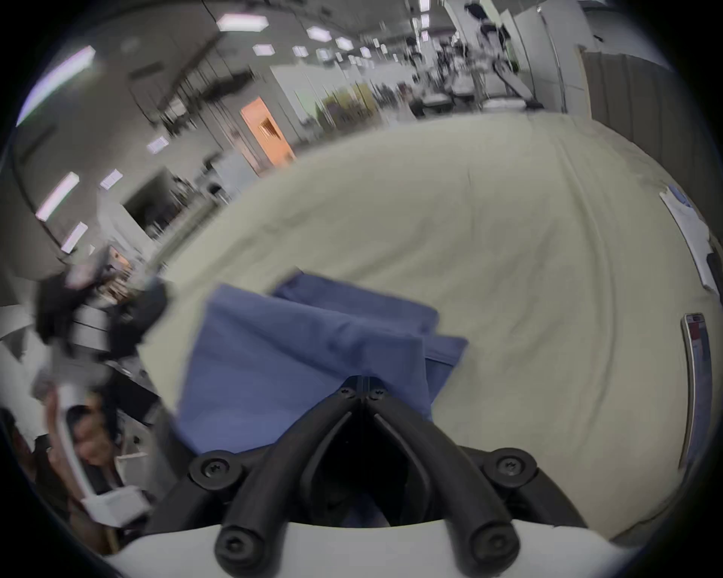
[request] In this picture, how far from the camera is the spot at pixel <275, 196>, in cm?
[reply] 59.7 cm.
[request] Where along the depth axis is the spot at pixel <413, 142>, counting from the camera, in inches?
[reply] 19.1 in.
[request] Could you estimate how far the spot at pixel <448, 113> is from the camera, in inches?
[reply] 96.4 in.
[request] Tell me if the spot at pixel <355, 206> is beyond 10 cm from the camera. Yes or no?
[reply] Yes.
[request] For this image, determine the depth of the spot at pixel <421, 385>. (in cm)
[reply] 12.4 cm.
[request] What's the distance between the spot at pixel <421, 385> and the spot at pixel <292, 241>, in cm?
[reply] 29.0 cm.
